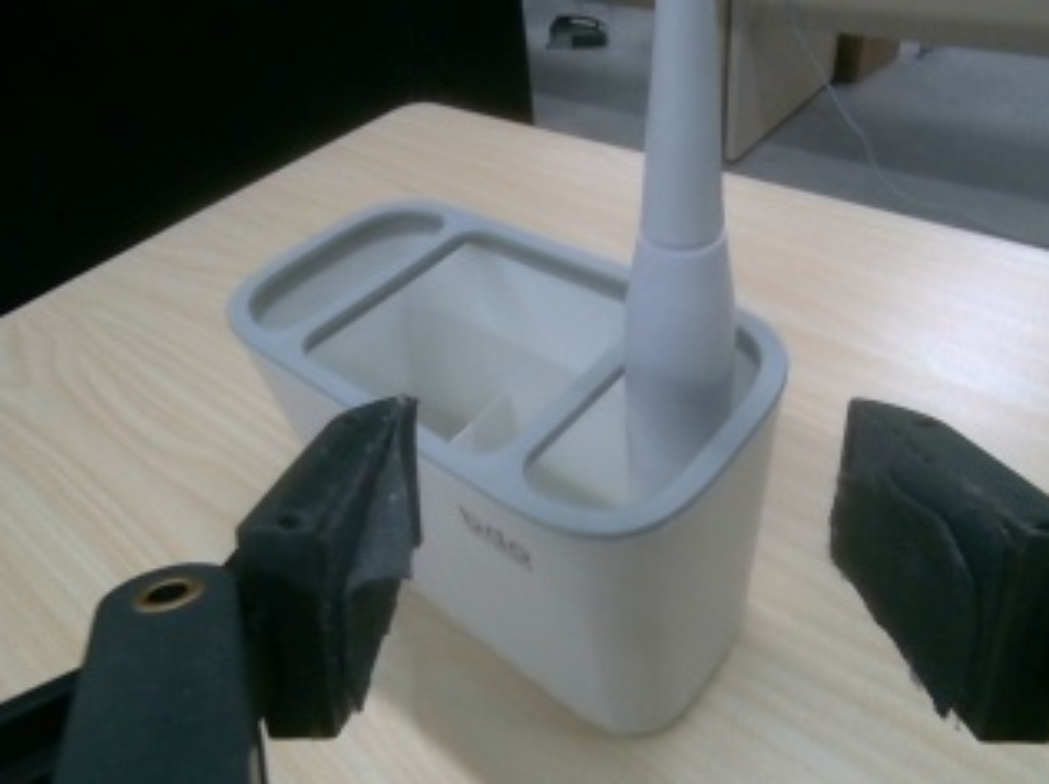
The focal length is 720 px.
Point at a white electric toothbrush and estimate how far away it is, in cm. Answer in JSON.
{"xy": [683, 279], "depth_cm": 13.3}
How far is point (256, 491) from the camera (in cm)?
30.4
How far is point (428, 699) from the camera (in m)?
0.23
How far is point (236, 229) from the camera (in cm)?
46.7
